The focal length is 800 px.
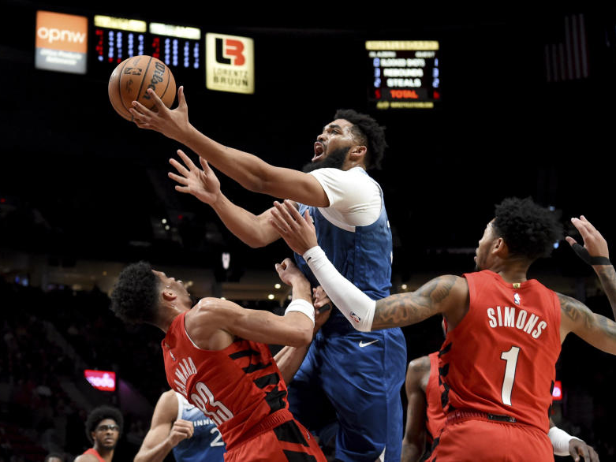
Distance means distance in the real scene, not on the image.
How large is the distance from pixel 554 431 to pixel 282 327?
4.79ft

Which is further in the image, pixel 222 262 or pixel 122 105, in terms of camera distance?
pixel 222 262

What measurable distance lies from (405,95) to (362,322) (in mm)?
13242

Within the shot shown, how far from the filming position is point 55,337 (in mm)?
21673

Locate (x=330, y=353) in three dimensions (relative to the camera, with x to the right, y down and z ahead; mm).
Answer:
(110, 610, 3965)

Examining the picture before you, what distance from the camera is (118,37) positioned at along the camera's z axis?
14.7 meters

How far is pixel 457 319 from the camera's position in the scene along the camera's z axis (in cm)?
327

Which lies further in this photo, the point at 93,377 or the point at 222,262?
the point at 222,262

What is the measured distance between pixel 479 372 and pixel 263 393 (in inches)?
44.2

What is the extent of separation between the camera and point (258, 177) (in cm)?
355

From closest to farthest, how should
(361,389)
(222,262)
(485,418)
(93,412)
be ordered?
(485,418) < (361,389) < (93,412) < (222,262)

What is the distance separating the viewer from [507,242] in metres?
3.41

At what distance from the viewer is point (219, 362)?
382 cm

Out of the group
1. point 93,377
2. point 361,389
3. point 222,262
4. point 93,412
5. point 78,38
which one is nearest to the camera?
point 361,389

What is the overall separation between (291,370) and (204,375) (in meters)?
0.51

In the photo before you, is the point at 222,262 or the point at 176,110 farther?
the point at 222,262

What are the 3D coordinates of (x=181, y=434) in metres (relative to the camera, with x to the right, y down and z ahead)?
(-0.81, 1.30, 5.10)

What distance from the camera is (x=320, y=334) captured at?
407cm

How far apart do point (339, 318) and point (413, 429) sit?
1.20 meters

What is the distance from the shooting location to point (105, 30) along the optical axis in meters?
14.7

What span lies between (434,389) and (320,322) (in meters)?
0.85

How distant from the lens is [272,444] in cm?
375

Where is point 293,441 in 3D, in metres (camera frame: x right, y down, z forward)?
(-0.07, 1.00, 3.79)
